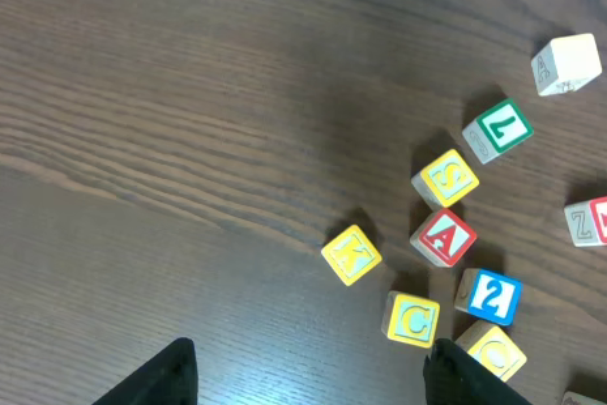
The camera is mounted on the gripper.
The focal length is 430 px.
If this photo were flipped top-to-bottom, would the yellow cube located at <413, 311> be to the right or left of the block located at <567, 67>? left
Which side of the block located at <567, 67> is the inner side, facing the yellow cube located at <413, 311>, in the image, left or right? left
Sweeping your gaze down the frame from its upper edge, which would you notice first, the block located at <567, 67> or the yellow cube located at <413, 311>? the block
